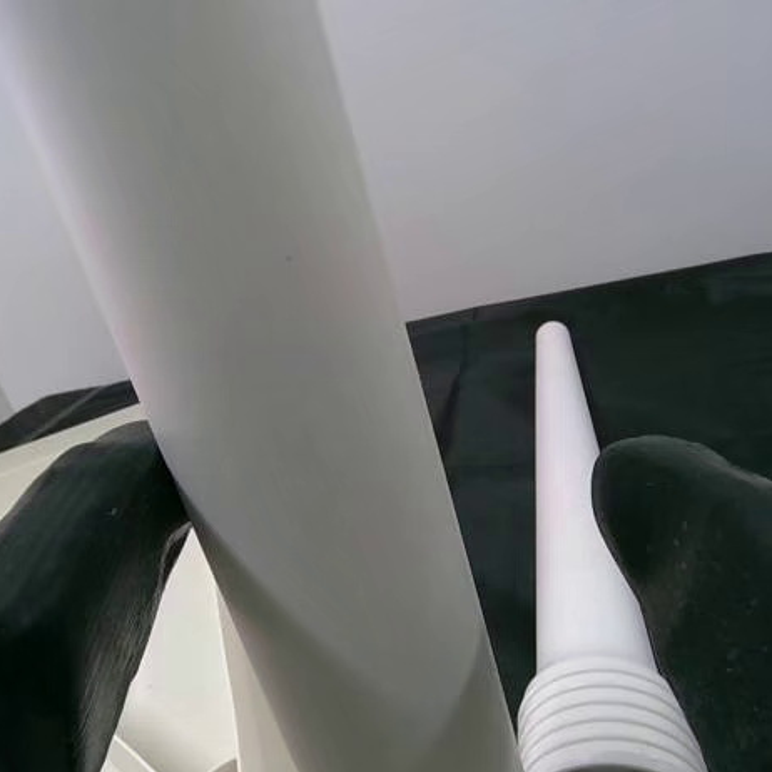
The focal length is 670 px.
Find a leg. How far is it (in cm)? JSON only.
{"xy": [271, 335], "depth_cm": 7.0}
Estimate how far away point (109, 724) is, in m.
0.071
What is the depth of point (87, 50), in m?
0.062
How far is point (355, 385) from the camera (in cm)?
7.5
